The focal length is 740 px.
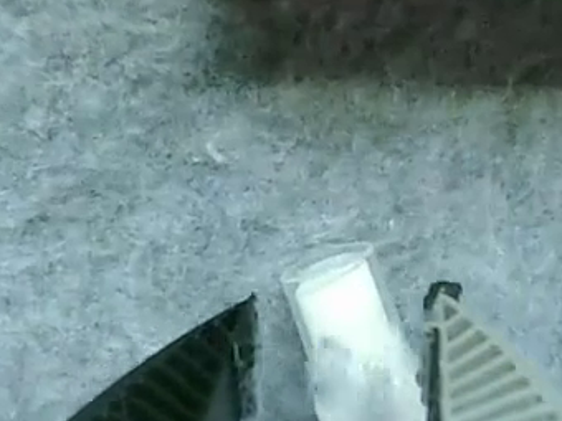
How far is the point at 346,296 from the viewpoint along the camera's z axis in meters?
0.14

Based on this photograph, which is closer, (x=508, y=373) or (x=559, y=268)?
(x=508, y=373)

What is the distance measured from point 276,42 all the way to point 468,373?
0.211 feet

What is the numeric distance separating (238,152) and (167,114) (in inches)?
0.57

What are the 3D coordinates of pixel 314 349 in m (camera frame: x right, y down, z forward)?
(0.006, 0.026, 0.140)

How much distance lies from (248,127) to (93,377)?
57 mm

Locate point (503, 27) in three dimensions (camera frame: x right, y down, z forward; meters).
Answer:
(0.039, -0.032, 0.132)

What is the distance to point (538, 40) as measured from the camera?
0.13m

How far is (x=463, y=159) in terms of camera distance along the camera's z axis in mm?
136

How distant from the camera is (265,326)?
14.2 centimetres

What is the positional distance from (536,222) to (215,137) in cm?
6.1

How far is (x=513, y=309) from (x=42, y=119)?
94 millimetres

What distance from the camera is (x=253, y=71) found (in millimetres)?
132

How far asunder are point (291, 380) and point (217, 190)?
4.0cm

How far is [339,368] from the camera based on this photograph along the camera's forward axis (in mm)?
137

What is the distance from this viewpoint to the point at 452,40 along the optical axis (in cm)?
13.2

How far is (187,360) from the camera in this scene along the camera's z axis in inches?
4.66

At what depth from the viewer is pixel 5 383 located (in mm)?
143

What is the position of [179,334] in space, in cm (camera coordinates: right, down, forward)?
(-1.9, 2.4, 14.2)

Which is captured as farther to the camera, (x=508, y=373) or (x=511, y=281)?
(x=511, y=281)
